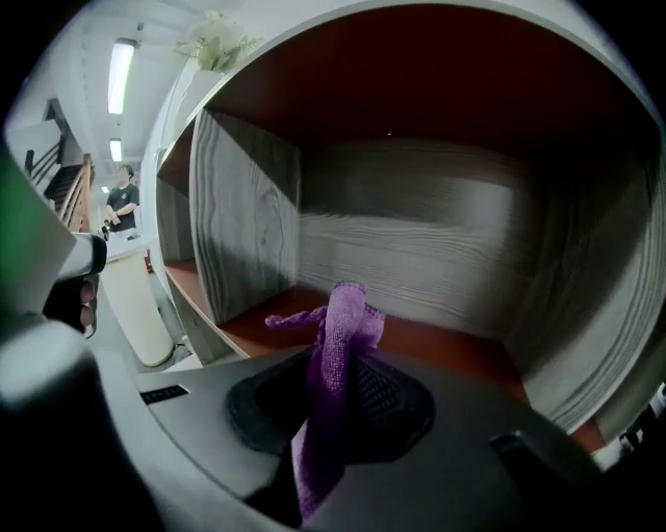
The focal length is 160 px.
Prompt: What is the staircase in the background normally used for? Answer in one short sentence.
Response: It is used for walking between floors.

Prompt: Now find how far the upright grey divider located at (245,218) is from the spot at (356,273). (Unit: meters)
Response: 0.145

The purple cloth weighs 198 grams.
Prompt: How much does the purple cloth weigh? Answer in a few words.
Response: 198 grams

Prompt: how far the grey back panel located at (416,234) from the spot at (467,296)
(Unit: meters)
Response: 0.091

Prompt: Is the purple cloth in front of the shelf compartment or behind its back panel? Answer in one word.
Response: Front

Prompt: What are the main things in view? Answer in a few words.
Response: Purple cloth, gripper, wooden shelf, person, stairs, ceiling lights, flowers

